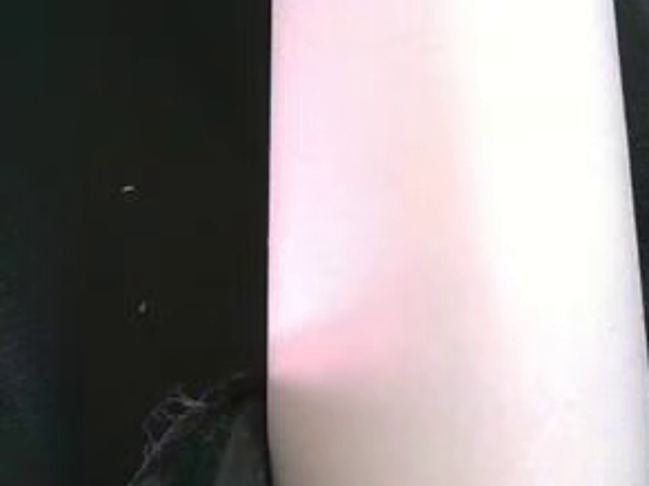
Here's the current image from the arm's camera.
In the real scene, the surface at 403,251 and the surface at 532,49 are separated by 23 mm, point to point.
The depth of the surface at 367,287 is 78 mm.
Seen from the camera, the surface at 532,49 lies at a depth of 83 mm.
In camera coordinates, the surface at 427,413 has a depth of 73 mm.
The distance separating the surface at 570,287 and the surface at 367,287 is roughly 18 mm.
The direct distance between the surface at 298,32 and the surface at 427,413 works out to 42 mm.
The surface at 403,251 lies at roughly 77 mm from the camera.
